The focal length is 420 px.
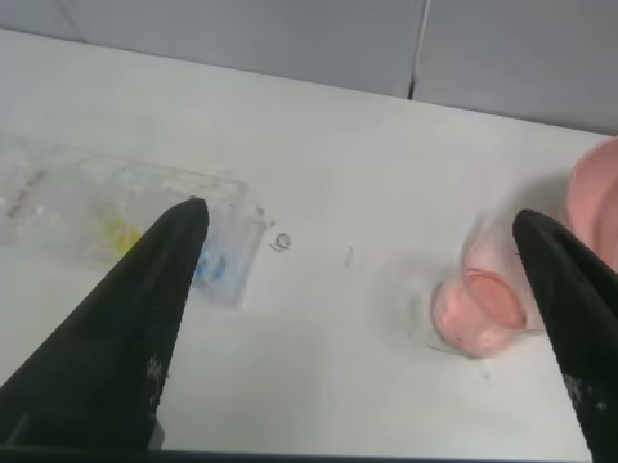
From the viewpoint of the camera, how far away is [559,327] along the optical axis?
0.310ft

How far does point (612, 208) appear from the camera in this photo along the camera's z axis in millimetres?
349

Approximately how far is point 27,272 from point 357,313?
308 millimetres

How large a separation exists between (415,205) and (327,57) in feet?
0.576

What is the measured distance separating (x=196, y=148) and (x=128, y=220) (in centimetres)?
10.1

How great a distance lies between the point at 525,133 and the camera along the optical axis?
0.413 metres

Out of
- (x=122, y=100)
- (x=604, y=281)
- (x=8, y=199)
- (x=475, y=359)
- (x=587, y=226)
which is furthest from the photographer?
(x=122, y=100)

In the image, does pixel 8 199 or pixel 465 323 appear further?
pixel 8 199

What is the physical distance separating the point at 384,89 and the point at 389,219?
0.492 feet

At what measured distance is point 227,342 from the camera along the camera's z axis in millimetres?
350

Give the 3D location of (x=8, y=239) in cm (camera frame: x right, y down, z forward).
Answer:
(-29.3, 0.8, 41.5)

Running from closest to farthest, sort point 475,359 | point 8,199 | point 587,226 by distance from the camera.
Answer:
point 475,359 < point 587,226 < point 8,199

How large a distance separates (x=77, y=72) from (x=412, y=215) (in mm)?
430

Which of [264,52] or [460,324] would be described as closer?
[460,324]

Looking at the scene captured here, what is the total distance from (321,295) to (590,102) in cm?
30.9

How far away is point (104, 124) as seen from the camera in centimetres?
47.0

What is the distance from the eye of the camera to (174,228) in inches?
4.10

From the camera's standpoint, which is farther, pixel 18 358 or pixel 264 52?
pixel 264 52

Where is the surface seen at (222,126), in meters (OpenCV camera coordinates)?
(-0.092, -0.112, 0.450)

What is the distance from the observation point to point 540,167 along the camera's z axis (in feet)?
1.291

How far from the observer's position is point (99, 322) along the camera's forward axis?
0.081 m

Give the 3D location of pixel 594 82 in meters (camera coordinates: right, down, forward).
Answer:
(0.255, -0.133, 0.361)

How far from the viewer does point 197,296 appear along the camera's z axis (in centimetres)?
37.0
